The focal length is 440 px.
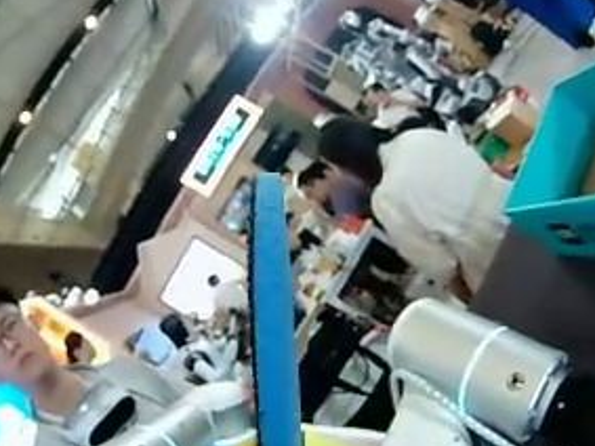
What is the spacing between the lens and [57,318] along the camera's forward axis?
4622 mm

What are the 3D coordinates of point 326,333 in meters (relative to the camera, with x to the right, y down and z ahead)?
(0.099, 0.367, 1.445)

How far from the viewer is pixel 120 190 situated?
22.713ft

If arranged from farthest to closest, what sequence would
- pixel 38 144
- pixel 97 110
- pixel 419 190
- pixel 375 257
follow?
pixel 97 110, pixel 38 144, pixel 375 257, pixel 419 190

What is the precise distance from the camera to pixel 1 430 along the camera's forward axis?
3.541 ft

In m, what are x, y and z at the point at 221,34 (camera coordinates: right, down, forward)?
(-1.145, -2.939, 6.380)

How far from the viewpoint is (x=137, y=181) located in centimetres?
711.5

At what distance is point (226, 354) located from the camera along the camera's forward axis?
282.3 cm

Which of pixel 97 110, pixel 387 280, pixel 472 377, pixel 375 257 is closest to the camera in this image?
pixel 472 377

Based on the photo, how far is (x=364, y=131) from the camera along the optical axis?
1.40m

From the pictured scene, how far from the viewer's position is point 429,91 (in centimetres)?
436.6

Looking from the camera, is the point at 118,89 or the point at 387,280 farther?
the point at 118,89

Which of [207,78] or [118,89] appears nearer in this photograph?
[118,89]

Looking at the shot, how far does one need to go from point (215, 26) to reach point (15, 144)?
339.2cm

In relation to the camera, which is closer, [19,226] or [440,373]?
[440,373]

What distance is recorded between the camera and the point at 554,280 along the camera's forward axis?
0.67 metres

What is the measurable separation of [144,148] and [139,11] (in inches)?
87.67

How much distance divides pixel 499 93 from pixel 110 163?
556.3cm

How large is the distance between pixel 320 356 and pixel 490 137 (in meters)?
1.99

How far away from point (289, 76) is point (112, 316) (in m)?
4.57

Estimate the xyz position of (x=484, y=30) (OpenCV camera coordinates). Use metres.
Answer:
(2.132, -2.255, 4.443)

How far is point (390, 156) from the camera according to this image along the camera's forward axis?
1303 millimetres

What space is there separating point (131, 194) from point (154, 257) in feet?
3.87
